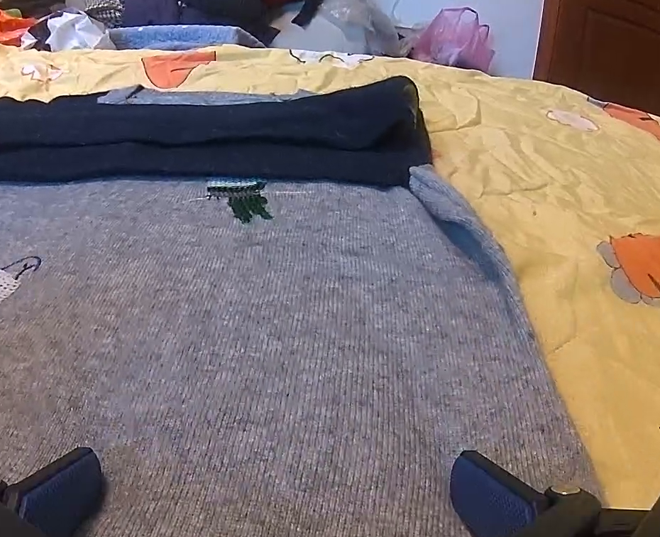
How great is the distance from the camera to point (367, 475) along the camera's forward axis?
0.459ft

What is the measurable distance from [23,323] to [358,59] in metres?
0.548

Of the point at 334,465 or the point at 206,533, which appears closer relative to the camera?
the point at 206,533

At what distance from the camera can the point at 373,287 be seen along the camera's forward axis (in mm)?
219

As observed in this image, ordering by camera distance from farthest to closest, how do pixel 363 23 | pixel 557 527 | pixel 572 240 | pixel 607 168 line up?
pixel 363 23
pixel 607 168
pixel 572 240
pixel 557 527

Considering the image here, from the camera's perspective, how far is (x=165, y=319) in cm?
19.1

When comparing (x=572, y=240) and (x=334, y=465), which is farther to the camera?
(x=572, y=240)

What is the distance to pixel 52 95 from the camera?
1.606ft

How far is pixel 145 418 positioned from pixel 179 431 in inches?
0.49

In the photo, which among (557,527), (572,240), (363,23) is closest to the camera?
(557,527)

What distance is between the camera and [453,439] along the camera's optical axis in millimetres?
152

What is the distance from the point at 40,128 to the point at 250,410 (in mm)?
295

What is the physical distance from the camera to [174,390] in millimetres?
161

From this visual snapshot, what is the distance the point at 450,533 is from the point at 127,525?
0.086 metres

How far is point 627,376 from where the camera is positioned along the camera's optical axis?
7.29 inches

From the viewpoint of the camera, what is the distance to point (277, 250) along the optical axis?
238 millimetres

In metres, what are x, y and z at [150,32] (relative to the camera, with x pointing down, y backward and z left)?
(-0.441, -0.862, 0.314)

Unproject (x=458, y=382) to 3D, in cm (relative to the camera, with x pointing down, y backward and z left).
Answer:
(3.8, -17.4, -4.4)

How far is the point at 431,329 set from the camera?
0.196 meters

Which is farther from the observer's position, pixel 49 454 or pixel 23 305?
pixel 23 305

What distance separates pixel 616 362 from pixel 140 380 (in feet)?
0.601

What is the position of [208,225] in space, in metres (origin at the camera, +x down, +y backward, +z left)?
(-0.022, -0.255, 0.059)

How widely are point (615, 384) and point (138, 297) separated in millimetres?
192
